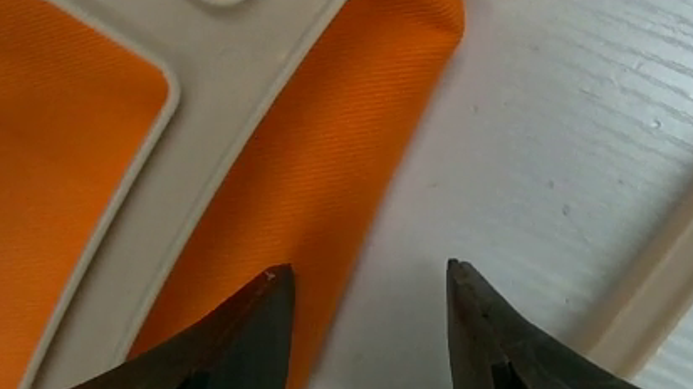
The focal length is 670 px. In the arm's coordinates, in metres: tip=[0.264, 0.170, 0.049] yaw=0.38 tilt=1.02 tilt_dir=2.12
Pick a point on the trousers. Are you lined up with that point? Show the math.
Trousers: pixel (22, 158)
Going straight down, the gripper lands at: (400, 279)
Offset right in the image ≈ -0.098 m
Offset up in the image ≈ 0.034 m
Image right, in the arm's axes = (cos(yaw), sin(yaw)) = (cos(0.38), sin(0.38)) = (0.929, 0.371)
Image up, in the arm's axes = (-sin(yaw), cos(yaw)) = (-0.371, 0.929)
Move = offset right · image right + offset up · image up = -0.098 · (0.929, 0.371) + 0.034 · (-0.371, 0.929) = (-0.104, -0.005) m
Target = tip + move = (0.264, 0.170) + (-0.104, -0.005) = (0.160, 0.165) m
Distance to move = √((-0.104)² + (-0.005)²) = 0.104 m
Lined up (within 0.02 m)? 0.104 ≥ 0.02, so no
